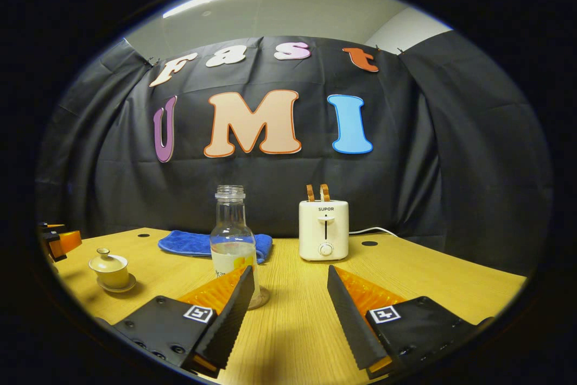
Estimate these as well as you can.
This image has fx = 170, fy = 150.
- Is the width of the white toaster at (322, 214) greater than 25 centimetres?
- No
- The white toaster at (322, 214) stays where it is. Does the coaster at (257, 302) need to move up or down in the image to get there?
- Up
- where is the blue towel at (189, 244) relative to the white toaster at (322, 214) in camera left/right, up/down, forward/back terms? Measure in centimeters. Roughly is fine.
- Left by 35 centimetres / down by 11 centimetres / forward by 5 centimetres
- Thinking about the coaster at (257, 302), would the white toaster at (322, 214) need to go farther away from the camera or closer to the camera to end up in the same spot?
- Closer
